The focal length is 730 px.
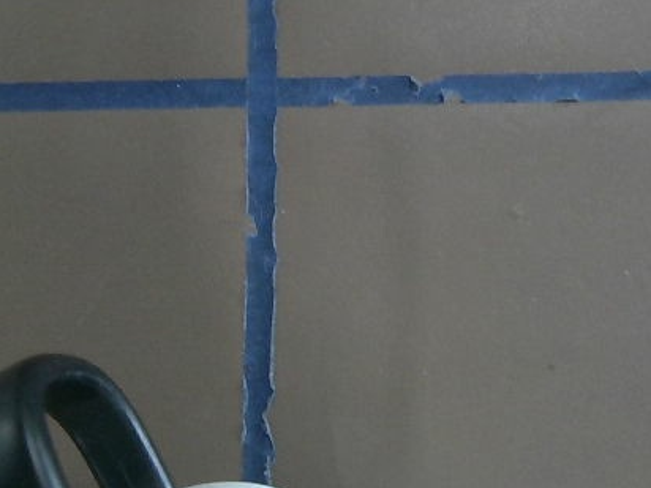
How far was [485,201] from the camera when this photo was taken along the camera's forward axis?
9.11 inches

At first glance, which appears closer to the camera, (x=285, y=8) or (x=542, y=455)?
(x=542, y=455)

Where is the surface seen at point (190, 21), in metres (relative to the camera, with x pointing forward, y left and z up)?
(0.247, 0.044, 0.072)

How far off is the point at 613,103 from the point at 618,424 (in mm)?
101

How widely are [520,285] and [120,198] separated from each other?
5.08 inches

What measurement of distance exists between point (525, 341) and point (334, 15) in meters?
0.122

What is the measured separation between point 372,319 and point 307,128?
65 mm

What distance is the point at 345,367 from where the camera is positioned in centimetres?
22.4

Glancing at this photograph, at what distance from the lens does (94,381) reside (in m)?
0.160

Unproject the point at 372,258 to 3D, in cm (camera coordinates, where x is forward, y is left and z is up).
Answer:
(23.0, -1.5, -0.5)

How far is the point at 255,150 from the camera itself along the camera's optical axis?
0.780 ft

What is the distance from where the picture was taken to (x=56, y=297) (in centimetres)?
23.3

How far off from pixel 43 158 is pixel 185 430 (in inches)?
3.87

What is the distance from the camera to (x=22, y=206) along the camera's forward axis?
238 millimetres

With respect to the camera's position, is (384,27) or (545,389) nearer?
(545,389)

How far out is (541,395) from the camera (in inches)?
8.66

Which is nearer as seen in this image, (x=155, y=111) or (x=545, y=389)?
(x=545, y=389)

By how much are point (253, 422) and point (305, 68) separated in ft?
0.374

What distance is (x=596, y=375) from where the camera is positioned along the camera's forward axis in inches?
8.68

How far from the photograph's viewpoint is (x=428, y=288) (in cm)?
22.7

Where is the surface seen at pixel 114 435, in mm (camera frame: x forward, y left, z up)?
(164, 47, -43)
